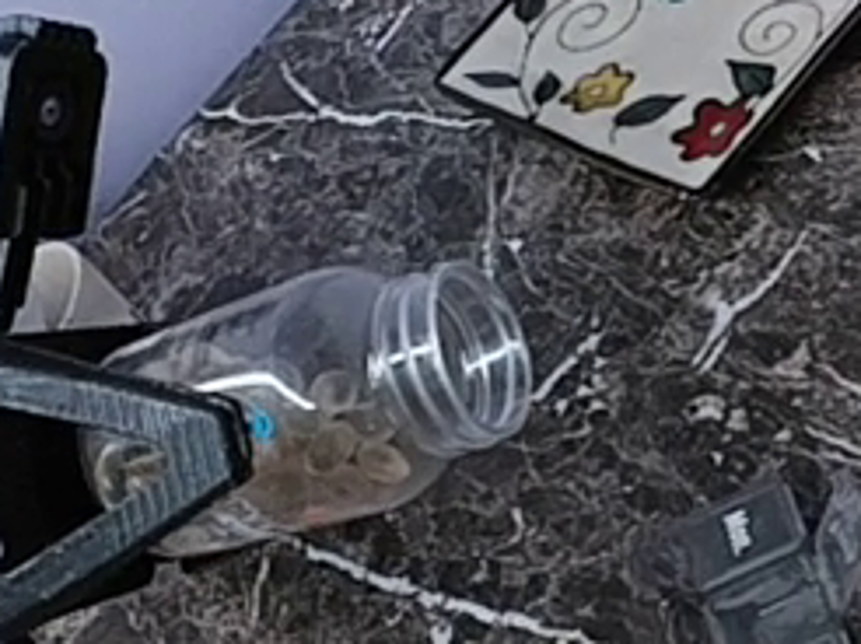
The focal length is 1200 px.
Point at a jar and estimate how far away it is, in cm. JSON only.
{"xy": [365, 376], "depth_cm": 21.9}
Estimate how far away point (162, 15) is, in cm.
78.4
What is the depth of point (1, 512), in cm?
22.8
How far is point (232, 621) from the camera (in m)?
0.48
